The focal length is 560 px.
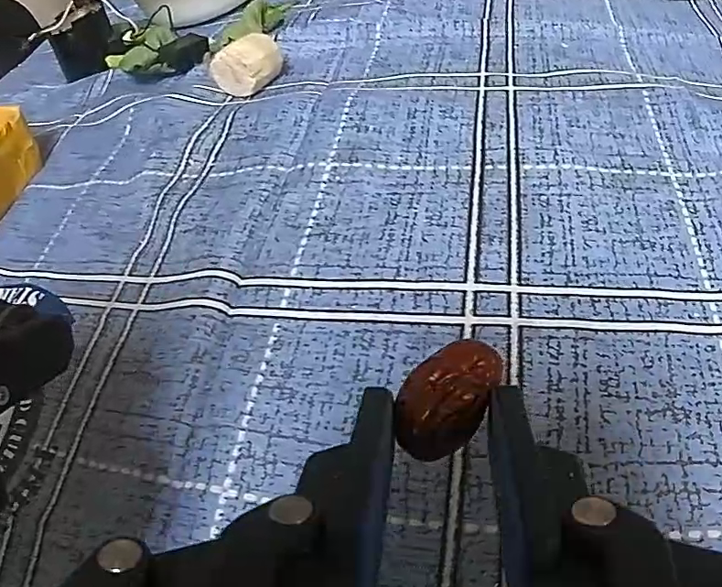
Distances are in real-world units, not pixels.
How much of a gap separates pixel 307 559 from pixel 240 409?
0.328 ft

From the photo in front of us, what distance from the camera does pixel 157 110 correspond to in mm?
311

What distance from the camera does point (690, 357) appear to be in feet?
0.477

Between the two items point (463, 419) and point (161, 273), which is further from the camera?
point (161, 273)

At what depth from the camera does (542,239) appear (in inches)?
7.44

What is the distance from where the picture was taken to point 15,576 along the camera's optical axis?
5.55 inches

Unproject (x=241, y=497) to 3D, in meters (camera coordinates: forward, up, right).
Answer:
(0.149, -0.057, -0.035)

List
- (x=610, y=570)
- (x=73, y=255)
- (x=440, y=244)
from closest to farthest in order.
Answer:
(x=610, y=570)
(x=440, y=244)
(x=73, y=255)

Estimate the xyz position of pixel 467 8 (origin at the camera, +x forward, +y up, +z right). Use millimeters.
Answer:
(325, 183, 64)

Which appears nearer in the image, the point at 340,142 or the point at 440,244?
the point at 440,244

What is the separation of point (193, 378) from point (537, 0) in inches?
12.27

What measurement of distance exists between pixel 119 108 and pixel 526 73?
25.3cm

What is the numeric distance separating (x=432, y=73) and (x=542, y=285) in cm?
15.3

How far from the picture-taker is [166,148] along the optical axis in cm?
27.9

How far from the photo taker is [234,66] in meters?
0.290

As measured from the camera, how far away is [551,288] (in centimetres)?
17.4

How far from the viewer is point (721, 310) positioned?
152 mm

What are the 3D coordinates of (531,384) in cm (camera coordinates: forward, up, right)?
(15.3, -2.6, 4.8)

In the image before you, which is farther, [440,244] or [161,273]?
[161,273]

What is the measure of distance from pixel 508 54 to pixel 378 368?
20.0 centimetres

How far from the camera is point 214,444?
162 millimetres

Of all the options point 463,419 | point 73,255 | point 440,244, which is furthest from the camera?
point 73,255

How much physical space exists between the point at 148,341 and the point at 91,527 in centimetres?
7.2
